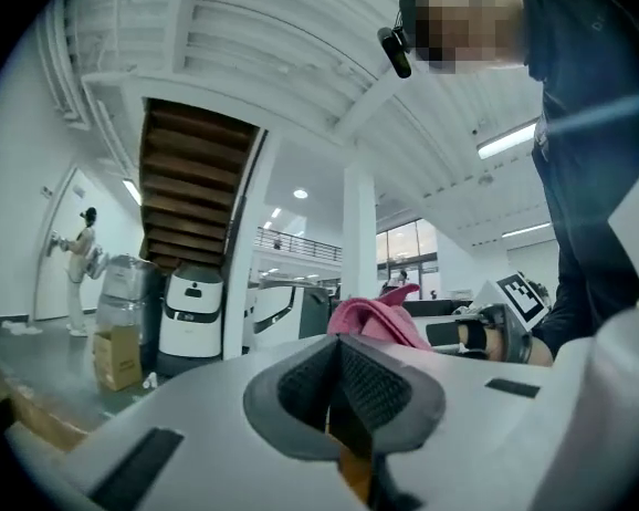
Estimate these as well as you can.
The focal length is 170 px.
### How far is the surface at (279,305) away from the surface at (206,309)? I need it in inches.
29.5in

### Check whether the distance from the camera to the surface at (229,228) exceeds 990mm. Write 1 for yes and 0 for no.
1

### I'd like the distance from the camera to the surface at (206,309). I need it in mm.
1434mm

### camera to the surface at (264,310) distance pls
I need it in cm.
140.7cm

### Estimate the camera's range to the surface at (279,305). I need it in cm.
142.1cm

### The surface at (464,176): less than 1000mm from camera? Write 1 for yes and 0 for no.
0

